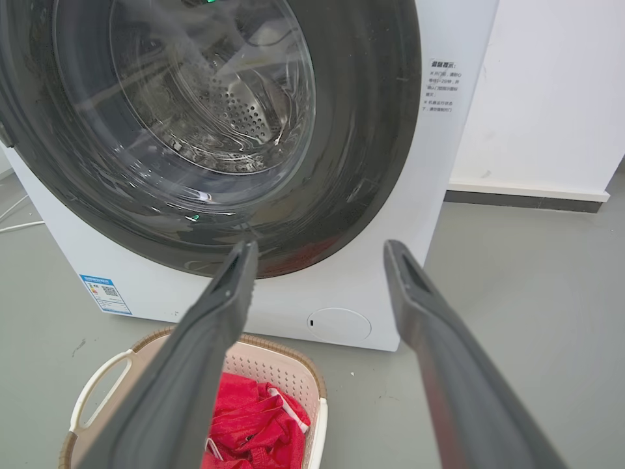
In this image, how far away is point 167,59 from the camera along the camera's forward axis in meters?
0.381

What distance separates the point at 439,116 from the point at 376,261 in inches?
8.59

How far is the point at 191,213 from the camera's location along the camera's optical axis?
1.447 ft

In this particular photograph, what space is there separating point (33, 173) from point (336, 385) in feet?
1.884

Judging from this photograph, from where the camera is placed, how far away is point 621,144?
0.867 m

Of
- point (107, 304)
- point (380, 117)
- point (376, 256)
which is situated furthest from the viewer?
point (107, 304)

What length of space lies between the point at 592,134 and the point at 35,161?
1.241 metres

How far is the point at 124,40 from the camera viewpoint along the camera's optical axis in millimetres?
368

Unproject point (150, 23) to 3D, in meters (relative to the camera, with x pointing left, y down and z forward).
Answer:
(0.184, -0.240, 0.353)

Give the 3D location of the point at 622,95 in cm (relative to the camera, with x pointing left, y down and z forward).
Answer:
(-80.1, -35.9, 78.8)

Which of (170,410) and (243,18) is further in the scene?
(243,18)

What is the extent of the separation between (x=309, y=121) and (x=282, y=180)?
8.2 centimetres

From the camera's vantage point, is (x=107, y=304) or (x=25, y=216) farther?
(x=25, y=216)

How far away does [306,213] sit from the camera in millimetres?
389

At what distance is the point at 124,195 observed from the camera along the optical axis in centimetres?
43.8

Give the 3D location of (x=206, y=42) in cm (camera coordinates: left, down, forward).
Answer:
(12.3, -22.1, 36.2)

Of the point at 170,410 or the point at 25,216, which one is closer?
the point at 170,410

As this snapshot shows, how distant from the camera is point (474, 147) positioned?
0.941 meters

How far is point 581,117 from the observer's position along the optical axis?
84.0 centimetres

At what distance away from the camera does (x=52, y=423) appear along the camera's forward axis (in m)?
0.545

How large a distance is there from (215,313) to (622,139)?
121.1cm

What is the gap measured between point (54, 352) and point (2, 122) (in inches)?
19.46

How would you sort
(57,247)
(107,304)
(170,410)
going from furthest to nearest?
(57,247) → (107,304) → (170,410)
